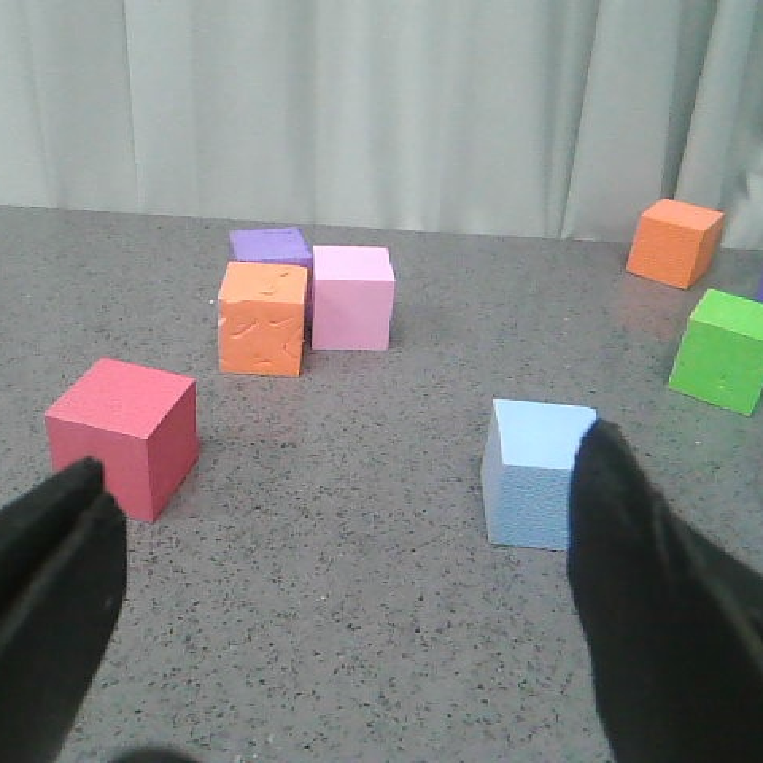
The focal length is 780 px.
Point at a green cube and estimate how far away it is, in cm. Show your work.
Position in the image: (733, 337)
Edges: (710, 403), (746, 299)
Span in pixels = √((746 − 710)² + (403 − 299)²) = 110 px
Physical span ≈ 8.1 cm
Depth = focal length × physical span ÷ span in pixels = 780 × 8.1 ÷ 110 = 57.4 cm
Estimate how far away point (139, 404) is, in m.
0.43
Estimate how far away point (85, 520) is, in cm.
9.4
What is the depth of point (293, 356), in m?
0.56
